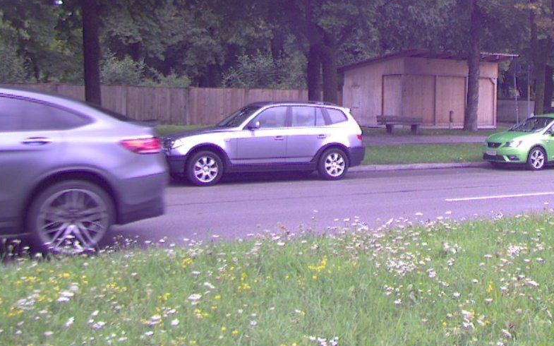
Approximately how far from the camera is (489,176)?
46.5ft

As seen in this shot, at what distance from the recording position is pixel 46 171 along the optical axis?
267 inches

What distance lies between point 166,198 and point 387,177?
7417mm

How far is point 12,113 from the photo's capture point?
7187 millimetres

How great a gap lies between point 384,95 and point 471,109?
602 cm

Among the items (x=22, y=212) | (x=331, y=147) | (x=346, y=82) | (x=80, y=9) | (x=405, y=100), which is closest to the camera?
(x=22, y=212)

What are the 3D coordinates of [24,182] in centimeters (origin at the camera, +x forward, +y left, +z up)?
(674, 224, -6)

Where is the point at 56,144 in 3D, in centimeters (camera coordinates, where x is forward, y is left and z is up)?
(681, 200, 28)

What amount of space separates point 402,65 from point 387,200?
24349 mm

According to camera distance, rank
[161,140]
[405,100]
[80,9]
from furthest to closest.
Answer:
[405,100]
[80,9]
[161,140]

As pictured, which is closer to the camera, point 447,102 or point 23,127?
point 23,127

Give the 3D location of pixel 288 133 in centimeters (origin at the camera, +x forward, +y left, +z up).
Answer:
(1450, -27, 80)

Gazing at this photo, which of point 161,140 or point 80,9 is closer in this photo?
point 161,140

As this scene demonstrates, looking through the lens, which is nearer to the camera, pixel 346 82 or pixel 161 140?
pixel 161 140

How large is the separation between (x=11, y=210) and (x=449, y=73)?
30.6 meters

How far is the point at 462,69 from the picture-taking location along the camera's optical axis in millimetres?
34849

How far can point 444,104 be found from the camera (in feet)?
114

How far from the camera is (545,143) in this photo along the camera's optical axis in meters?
17.3

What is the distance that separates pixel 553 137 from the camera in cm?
1741

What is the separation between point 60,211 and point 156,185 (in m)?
0.88

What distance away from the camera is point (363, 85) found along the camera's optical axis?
120ft

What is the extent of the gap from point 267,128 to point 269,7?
1020cm

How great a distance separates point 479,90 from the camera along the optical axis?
117ft
